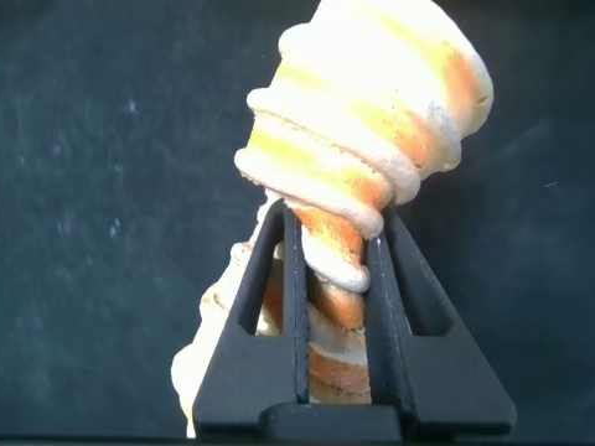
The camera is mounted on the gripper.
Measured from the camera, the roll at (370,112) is 9.8 cm away.
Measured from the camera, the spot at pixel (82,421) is 25.8 cm away.
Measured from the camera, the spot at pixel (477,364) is 7.1 cm away.
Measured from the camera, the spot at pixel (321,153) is 10.0 cm away.
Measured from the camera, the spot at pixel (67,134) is 23.2 cm away.
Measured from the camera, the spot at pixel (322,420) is 6.0 cm away.
